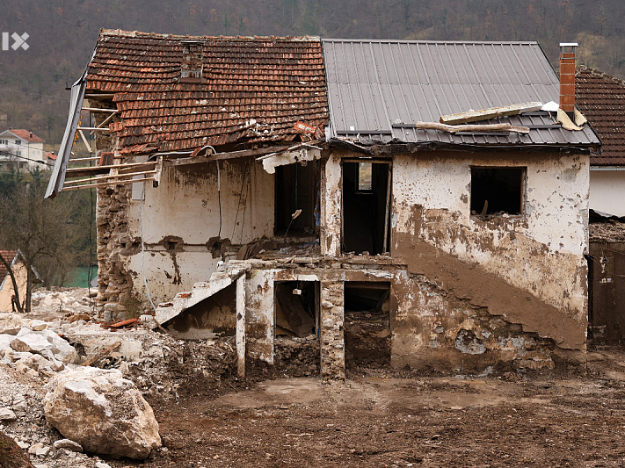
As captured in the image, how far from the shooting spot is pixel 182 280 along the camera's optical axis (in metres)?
14.5

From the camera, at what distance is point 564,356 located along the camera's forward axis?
1326cm

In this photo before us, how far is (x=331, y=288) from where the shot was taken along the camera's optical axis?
42.3 feet

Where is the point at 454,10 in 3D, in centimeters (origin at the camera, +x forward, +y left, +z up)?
(6657, -1349, 2137)

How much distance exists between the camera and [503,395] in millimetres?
12100

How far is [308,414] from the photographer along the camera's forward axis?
10.8 m

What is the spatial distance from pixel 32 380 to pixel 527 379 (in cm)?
868

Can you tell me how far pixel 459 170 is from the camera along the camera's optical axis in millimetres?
12978

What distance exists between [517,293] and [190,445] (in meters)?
7.11

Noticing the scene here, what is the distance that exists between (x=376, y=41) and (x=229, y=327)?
7.28 metres

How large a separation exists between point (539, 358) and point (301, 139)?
6.12m

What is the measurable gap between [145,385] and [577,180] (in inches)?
339

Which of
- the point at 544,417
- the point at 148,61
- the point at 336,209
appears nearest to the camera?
the point at 544,417

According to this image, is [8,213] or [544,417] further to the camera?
[8,213]

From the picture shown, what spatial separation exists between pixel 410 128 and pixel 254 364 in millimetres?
5303

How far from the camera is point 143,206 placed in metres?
14.3

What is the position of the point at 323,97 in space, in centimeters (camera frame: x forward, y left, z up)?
(1420, -23, 280)

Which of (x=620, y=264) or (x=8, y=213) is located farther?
(x=8, y=213)

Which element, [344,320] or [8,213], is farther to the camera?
[8,213]

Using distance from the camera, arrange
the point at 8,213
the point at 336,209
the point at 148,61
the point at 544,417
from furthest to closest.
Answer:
the point at 8,213 → the point at 148,61 → the point at 336,209 → the point at 544,417

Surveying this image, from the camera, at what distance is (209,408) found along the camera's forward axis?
1095 centimetres

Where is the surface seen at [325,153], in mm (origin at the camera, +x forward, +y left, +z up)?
(12766, -241, 1485)

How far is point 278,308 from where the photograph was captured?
44.8 feet
